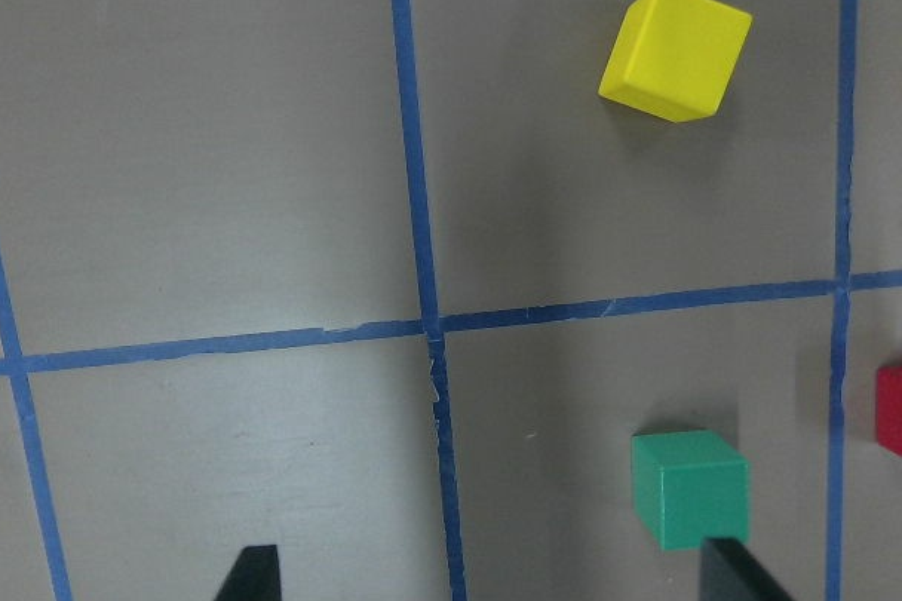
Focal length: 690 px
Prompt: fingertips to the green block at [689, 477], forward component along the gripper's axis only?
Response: 8 in

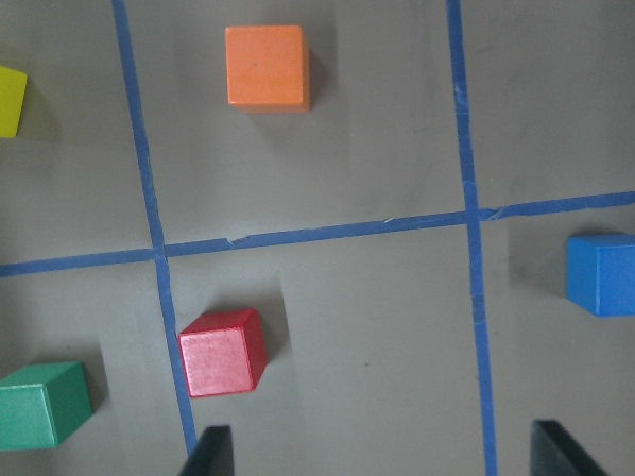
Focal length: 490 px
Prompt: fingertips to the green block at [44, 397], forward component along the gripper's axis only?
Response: 7 in

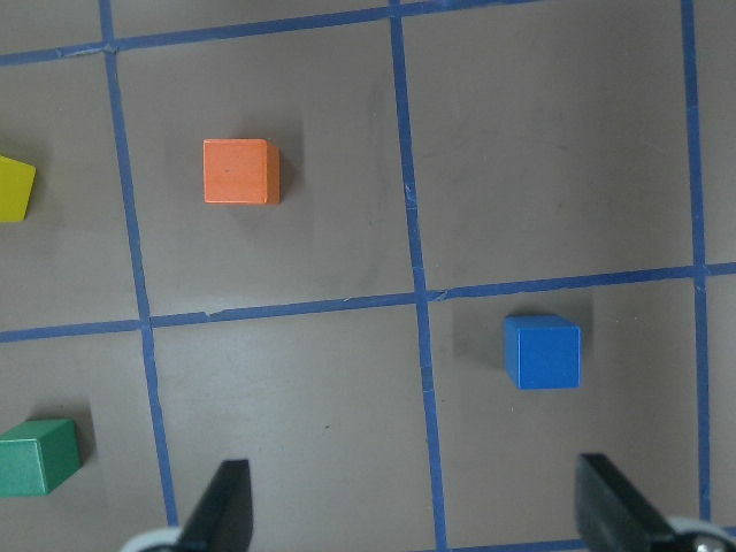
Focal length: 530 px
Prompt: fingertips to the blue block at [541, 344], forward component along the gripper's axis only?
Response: 10 in

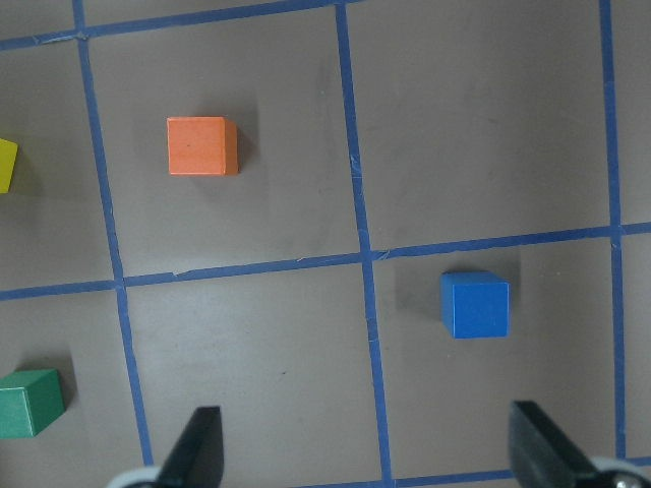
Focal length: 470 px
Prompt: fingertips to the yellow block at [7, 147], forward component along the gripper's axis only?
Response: 11 in

